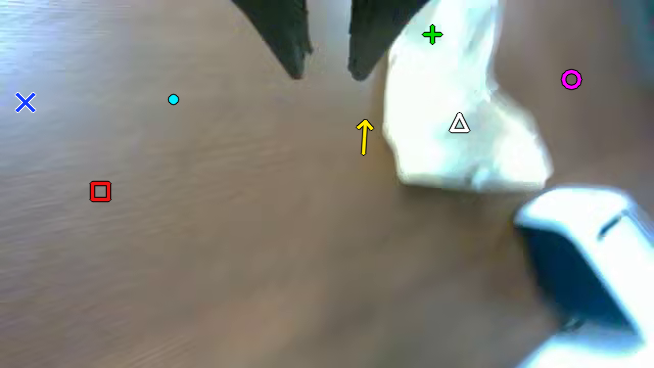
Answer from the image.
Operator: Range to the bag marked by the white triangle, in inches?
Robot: About 12.0 in
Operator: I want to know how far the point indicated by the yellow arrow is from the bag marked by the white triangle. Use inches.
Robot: About 3.8 in
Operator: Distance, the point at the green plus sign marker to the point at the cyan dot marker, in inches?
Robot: About 9.3 in
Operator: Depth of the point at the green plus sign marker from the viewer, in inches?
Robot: About 12.1 in
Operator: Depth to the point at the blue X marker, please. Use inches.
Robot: About 6.6 in
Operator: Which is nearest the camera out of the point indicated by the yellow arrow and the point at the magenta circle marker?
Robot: The point indicated by the yellow arrow
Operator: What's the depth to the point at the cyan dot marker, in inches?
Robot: About 7.9 in
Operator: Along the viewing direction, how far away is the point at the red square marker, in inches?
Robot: About 7.0 in
